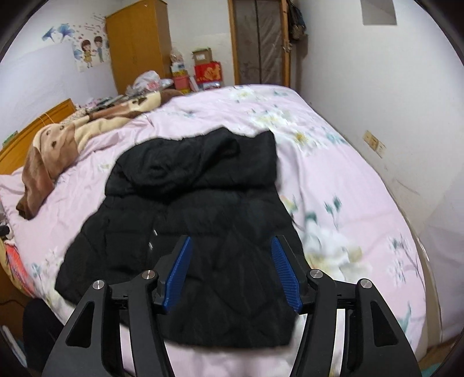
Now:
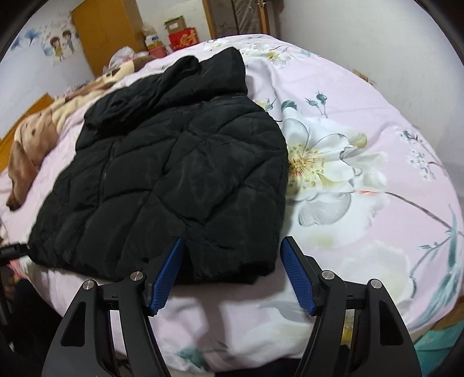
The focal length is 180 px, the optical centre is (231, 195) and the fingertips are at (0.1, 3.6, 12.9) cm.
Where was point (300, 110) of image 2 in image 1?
[319, 220]
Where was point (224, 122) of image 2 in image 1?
[264, 237]
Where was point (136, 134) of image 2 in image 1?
[180, 216]
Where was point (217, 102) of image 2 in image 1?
[254, 202]
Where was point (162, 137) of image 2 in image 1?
[208, 231]
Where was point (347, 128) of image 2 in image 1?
[350, 242]
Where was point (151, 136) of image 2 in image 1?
[197, 225]
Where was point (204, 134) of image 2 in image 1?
[247, 241]
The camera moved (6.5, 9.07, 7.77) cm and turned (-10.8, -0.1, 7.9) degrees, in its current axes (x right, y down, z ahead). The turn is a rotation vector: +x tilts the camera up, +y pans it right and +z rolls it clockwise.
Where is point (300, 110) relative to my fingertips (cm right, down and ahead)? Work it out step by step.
In image 1: (319, 220)
Lens distortion: too large to triangulate
Estimated depth ~ 22.9 cm
Right of the camera ~ 10.3 cm
Down from the camera ~ -12.6 cm
Offset = (right, down, depth) - fingertips = (10.3, -12.6, 22.9) - (0.1, 3.6, 12.9) = (10.2, -16.2, 10.0) cm
Between the fingers? no
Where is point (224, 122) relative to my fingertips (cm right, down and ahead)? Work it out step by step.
In image 1: (264, 237)
Lens distortion: too large to triangulate
Estimated depth ~ 19.6 cm
Right of the camera ~ -0.7 cm
Down from the camera ~ -8.5 cm
Offset = (right, down, depth) - fingertips = (-0.7, -8.5, 19.6) - (0.1, 3.6, 12.9) = (-0.8, -12.1, 6.7) cm
Between the fingers? no
